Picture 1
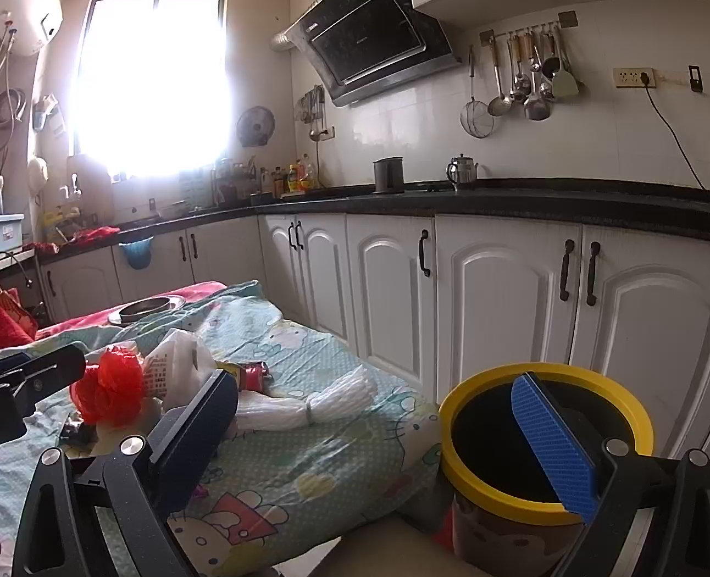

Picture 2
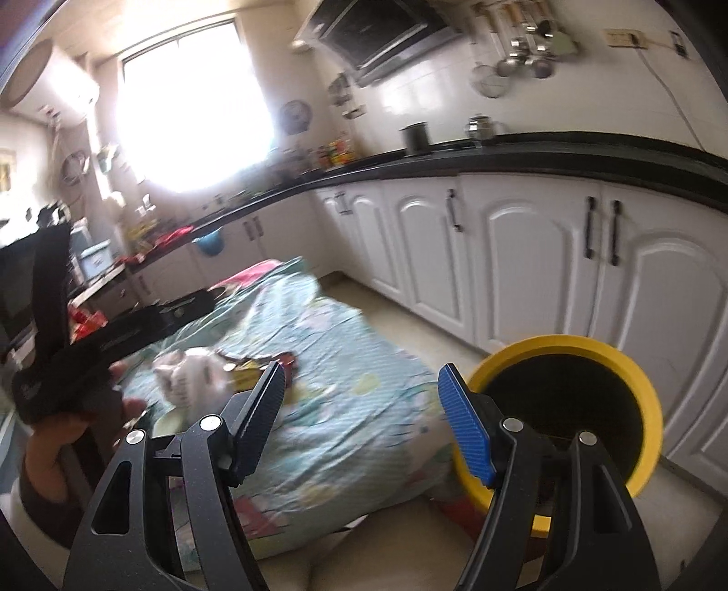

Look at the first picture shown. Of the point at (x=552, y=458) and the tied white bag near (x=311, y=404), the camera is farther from the tied white bag near (x=311, y=404).
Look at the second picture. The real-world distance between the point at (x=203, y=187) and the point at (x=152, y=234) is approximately 55.8cm.
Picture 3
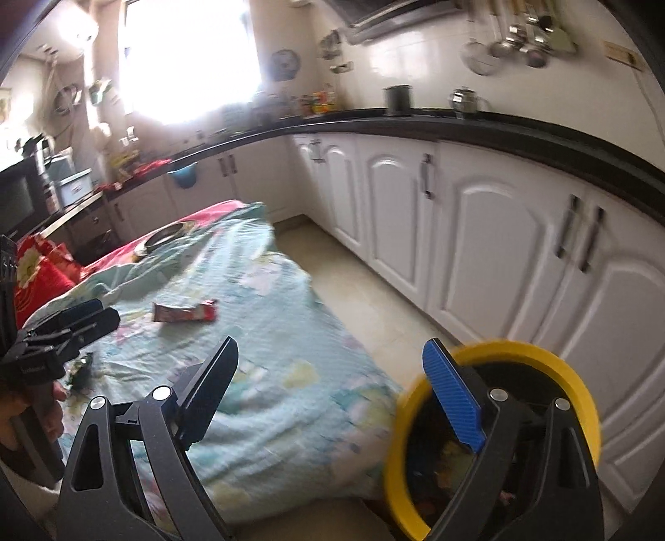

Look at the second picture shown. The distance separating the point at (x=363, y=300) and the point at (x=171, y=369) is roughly 138.8cm.
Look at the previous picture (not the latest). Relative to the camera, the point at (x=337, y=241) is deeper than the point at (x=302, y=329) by 124.4cm.
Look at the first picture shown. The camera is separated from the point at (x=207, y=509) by 20.5cm.
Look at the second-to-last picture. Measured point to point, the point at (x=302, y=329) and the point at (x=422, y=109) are 143.6cm apart.
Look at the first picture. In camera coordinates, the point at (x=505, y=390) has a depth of 44.0cm.
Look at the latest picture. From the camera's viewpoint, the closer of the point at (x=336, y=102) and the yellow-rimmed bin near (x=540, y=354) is the yellow-rimmed bin near (x=540, y=354).
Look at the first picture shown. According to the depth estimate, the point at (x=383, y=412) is 32.2cm from the camera.
